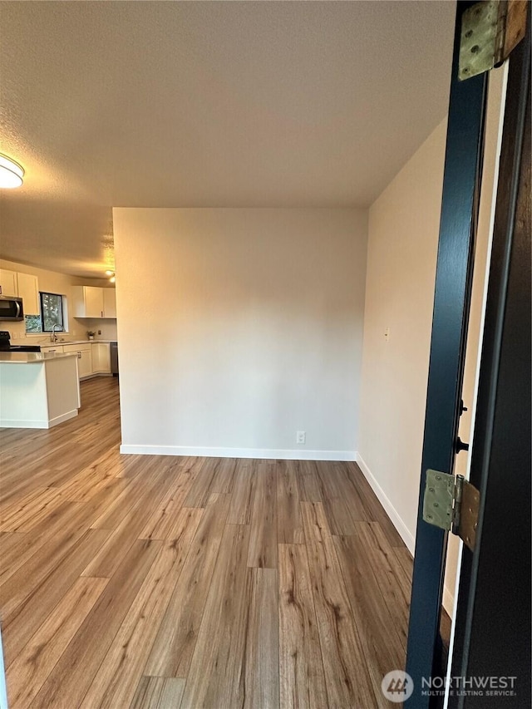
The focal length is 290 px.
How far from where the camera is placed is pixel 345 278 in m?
2.78

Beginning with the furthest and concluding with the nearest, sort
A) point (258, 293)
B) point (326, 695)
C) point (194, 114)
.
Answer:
point (258, 293)
point (194, 114)
point (326, 695)

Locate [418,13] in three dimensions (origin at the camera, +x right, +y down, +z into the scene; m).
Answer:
(0.53, -1.19, 1.02)

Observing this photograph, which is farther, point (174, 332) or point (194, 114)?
point (174, 332)

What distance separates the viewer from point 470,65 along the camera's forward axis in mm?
508

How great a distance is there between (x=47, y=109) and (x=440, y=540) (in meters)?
2.36

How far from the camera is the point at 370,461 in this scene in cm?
253

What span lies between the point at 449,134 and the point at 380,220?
2.05 metres

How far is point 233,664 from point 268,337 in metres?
2.21

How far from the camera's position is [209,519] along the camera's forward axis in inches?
79.7

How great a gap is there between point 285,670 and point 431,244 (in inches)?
81.2

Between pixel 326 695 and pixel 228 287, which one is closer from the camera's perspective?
pixel 326 695

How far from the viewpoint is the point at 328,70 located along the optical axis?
48.6 inches

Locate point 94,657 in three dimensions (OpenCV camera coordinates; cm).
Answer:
(-68, 120, 116)

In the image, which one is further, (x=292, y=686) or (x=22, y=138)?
(x=22, y=138)

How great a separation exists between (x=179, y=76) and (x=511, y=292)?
1600mm

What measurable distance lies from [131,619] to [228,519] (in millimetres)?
795

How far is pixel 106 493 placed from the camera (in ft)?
7.65

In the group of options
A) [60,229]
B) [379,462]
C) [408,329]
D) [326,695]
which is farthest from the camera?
[60,229]

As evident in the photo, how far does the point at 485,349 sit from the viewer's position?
1.62 feet

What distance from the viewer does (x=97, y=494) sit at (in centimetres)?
232

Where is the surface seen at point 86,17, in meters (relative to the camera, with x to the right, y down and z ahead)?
(-0.65, -1.21, 1.05)

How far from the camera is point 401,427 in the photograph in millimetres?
1942
